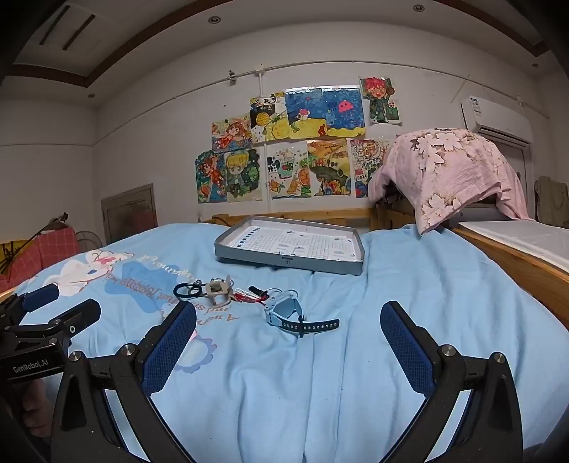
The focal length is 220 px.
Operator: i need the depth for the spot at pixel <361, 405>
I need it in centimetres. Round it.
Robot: 15 cm from the camera.
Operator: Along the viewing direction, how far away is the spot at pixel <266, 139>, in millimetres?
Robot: Around 1316 mm.
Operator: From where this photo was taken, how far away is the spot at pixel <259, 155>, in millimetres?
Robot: Looks like 1348 mm.
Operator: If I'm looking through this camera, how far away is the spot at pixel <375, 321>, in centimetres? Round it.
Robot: Depth: 25 cm.
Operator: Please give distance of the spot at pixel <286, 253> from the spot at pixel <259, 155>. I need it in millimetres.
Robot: They're about 1011 mm apart.
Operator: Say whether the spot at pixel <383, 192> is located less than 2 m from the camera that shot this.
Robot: Yes
